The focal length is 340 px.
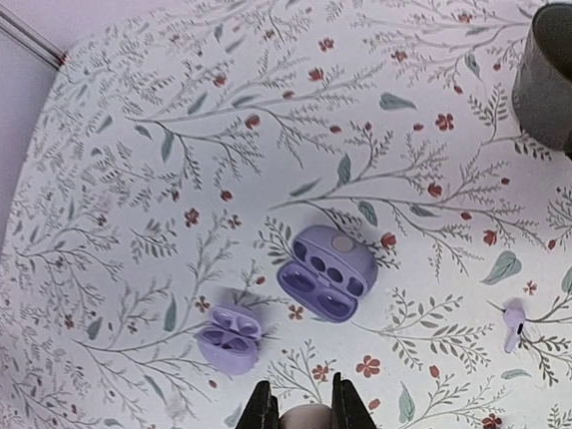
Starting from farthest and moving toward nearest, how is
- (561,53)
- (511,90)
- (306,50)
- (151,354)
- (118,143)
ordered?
(118,143) > (306,50) > (151,354) > (511,90) > (561,53)

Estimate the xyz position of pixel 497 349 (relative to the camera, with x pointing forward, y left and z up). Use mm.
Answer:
(195, -149, -96)

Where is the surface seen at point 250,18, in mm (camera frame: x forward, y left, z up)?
(356, 44, 232)

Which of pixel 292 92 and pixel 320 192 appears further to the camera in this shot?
pixel 292 92

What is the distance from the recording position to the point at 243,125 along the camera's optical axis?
31.3cm

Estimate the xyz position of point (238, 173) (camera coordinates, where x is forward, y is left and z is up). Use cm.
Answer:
(30.1, 4.3, 3.7)

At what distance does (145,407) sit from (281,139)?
283 mm

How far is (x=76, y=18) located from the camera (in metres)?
0.448

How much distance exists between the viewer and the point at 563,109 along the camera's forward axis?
0.165 m

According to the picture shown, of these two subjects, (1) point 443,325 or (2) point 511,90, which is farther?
(2) point 511,90

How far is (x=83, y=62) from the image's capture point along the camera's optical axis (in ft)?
1.541

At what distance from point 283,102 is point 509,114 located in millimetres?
203

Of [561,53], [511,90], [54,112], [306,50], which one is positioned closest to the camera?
[561,53]

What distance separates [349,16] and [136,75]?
279 millimetres

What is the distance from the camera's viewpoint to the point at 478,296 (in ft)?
0.690

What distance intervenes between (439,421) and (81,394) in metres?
0.361

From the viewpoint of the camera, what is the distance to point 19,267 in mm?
390

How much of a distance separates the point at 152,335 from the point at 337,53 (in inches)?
12.61

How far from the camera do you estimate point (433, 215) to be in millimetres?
236

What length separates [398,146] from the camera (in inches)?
10.20

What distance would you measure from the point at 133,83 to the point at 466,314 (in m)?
0.448

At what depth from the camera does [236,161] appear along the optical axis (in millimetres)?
304

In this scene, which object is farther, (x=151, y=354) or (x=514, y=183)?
(x=151, y=354)
